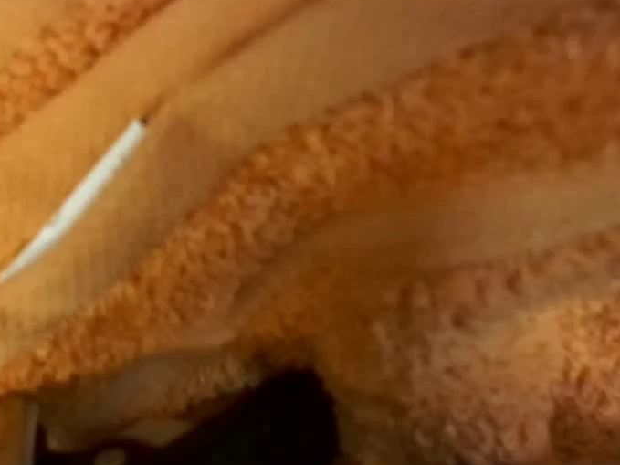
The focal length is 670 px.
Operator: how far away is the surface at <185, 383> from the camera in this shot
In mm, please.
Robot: Roughly 120 millimeters
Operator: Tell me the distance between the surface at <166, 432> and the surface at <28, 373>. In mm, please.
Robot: Roughly 28 millimeters
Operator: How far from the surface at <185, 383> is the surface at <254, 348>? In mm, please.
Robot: Roughly 13 millimeters
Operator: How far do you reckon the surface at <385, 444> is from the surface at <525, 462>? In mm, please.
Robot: Roughly 25 millimeters
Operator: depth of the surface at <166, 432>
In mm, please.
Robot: Roughly 111 millimeters
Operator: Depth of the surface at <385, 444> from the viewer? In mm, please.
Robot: Roughly 115 millimeters
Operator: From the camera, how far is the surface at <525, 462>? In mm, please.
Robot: Roughly 114 millimeters
